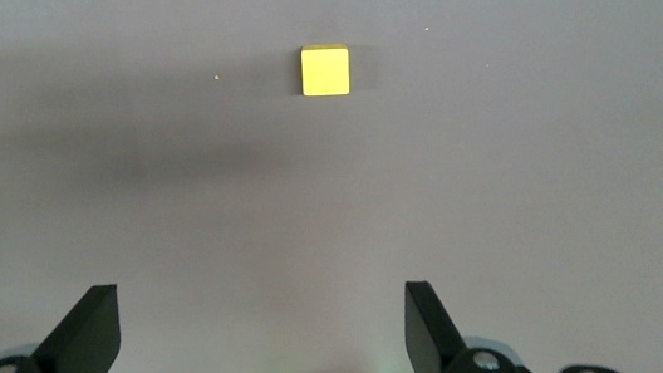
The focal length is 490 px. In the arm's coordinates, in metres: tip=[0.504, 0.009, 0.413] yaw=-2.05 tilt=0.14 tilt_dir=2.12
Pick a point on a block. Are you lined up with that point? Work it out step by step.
Block: at (325, 72)
Where the gripper would land: (305, 89)
Error right in the image ≈ 0.022 m
Error up in the image ≈ 0.018 m
Image right, in the arm's axes = (cos(yaw), sin(yaw)) = (cos(-2.05), sin(-2.05)) = (-0.461, -0.887)
Image up, in the arm's axes = (-sin(yaw), cos(yaw)) = (0.887, -0.461)
Move = error right · image right + error up · image up = 0.022 · (-0.461, -0.887) + 0.018 · (0.887, -0.461) = (0.006, -0.028) m
New position = tip + move = (0.504, 0.009) + (0.006, -0.028) = (0.510, -0.019) m
Distance to move = √(0.006² + (-0.028)²) = 0.029 m
Lined up (within 0.02 m)? 0.029 ≥ 0.02, so no
